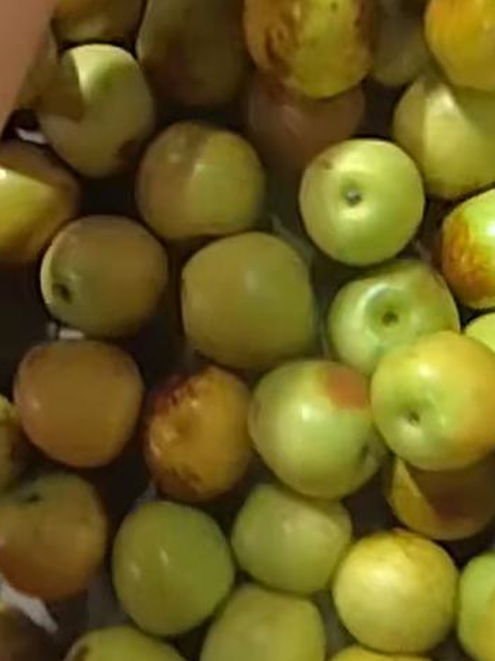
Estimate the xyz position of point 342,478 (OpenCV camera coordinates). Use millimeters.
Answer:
(29, 45, 320)

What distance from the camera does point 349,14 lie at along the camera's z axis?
0.303 m

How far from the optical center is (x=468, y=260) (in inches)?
13.11

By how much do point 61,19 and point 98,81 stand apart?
0.076ft

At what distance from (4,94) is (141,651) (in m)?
0.179

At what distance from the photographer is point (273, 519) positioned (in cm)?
33.8

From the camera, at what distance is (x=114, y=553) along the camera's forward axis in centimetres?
34.1

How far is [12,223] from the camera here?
0.350 metres

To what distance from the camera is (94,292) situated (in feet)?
1.121

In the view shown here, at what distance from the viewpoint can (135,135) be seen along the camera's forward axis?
13.72 inches

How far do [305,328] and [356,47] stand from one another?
8.4cm

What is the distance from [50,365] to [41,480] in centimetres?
3.9

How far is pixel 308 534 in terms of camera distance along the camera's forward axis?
1.099 ft

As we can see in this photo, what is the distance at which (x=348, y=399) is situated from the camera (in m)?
0.315

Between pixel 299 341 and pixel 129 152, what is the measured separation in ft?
0.268

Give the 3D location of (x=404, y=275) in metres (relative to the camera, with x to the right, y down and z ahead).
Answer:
(0.050, -0.017, 0.334)

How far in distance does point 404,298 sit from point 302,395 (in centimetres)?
4.6

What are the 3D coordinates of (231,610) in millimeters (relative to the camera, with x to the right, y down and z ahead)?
(-5, 91, 337)
